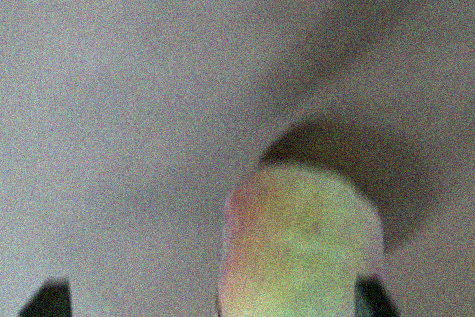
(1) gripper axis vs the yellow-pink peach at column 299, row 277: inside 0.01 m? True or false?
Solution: false
